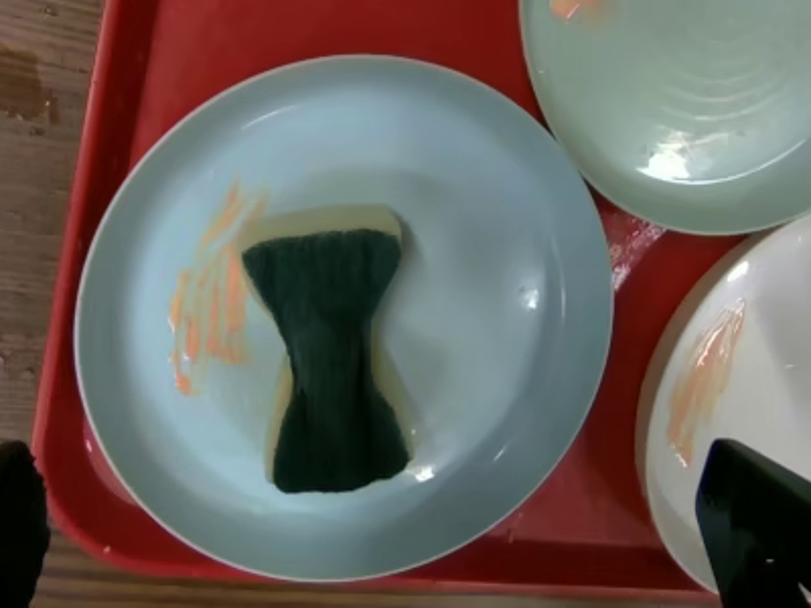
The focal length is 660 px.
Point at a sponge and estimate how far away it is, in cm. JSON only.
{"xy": [319, 254], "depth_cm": 20.9}
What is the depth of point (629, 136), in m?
0.250
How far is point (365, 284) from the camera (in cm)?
21.1
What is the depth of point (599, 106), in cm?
24.5
